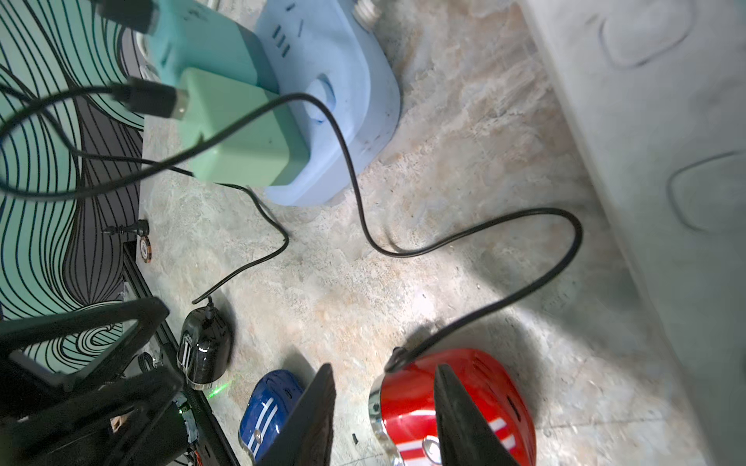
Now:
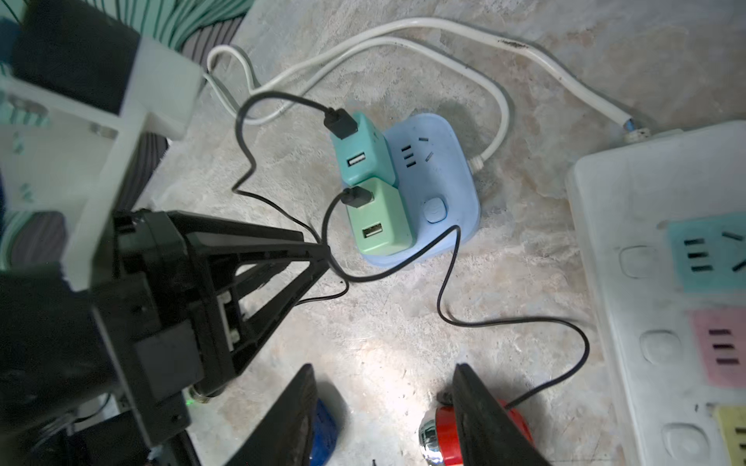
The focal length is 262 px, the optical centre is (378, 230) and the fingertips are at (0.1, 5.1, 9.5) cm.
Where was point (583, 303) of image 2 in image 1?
[574, 170]
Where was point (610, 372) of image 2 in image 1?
[633, 268]
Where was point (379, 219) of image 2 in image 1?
[200, 124]
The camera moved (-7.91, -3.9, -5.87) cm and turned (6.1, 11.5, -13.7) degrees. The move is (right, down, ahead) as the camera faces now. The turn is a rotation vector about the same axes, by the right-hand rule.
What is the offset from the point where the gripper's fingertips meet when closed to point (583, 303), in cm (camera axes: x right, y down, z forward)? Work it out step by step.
Match in image 1: (574, 170)
Lens distortion: small
With the camera's turn undone = (574, 170) rotated by (-6.1, -11.5, 13.7) degrees = (505, 240)
Shift in x = 505 - 583 = -78 px
Pixels from centre = 505 - 378 = 127 px
Depth = (focal length · move right - pixels from centre · move ahead) / shift = (262 · (-7.91) - 127 · (-5.87)) / (-78) = (-2072.42 - (-745.49)) / (-78) = -1326.93 / (-78) = 17.0 cm
Right of the camera ≈ 13.3 cm
Down from the camera ≈ 4.4 cm
Offset = (right, down, depth) - fingertips = (13.3, 4.4, 17.0) - (0.1, 5.1, 9.5) = (13.2, -0.7, 7.5) cm
Is that point where the fingertips would close? no
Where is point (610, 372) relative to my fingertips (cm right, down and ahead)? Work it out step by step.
Match in image 1: (633, 268)
Lens distortion: small
With the camera's turn undone = (633, 268) rotated by (-6.1, -11.5, 13.7) degrees = (536, 336)
Shift in x = 536 - 610 = -74 px
Pixels from centre = 536 - 378 = 158 px
Depth = (focal length · move right - pixels from centre · move ahead) / shift = (262 · (-7.91) - 158 · (-5.87)) / (-74) = (-2072.42 - (-927.46)) / (-74) = -1144.96 / (-74) = 15.5 cm
Right of the camera ≈ 13.7 cm
Down from the camera ≈ 7.9 cm
Offset = (right, down, depth) - fingertips = (13.7, 7.9, 15.5) - (0.1, 5.1, 9.5) = (13.6, 2.8, 6.0) cm
Is that point where the fingertips would close? no
